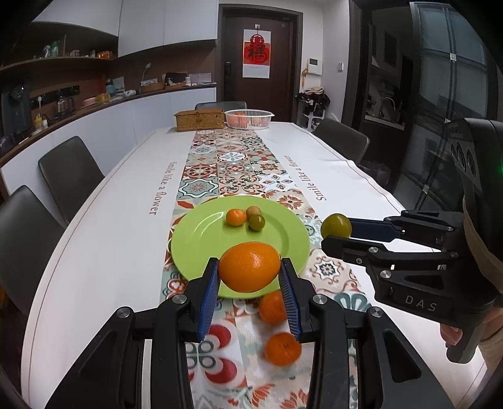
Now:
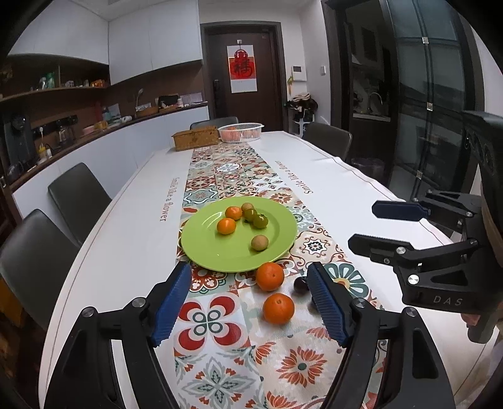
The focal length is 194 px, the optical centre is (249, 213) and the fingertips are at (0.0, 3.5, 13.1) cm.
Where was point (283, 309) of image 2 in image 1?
[287, 348]
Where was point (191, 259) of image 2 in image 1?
[180, 271]
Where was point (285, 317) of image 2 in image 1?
[288, 358]
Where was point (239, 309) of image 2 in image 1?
[236, 342]
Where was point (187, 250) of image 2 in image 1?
[176, 258]
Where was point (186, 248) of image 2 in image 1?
[176, 255]
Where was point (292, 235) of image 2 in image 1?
[303, 253]
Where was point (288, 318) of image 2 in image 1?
[292, 359]
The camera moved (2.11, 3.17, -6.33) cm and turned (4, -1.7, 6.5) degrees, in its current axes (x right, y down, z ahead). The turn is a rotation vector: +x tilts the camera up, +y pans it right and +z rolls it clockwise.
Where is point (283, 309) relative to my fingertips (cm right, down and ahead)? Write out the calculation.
Same point in image 1: (287, 348)
Lens distortion: too large to triangulate
Depth ≈ 20.4 cm
Right of the camera ≈ 4.0 cm
Down from the camera ≈ 11.1 cm
From the fingertips = (right, down, depth) - fingertips = (4.0, 11.1, 20.4) - (0.0, 3.5, 13.1) = (4.0, 7.6, 7.3) cm
Is that point where the fingertips would close? no
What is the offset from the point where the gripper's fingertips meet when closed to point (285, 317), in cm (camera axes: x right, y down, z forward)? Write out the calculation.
Same point in image 1: (288, 358)
Lens distortion: too large to triangulate
Depth ≈ 20.2 cm
Right of the camera ≈ 4.2 cm
Down from the camera ≈ 12.3 cm
From the fingertips = (right, down, depth) - fingertips = (4.2, 12.3, 20.2) - (0.0, 3.5, 13.1) = (4.2, 8.8, 7.1) cm
Is that point where the fingertips would close? no
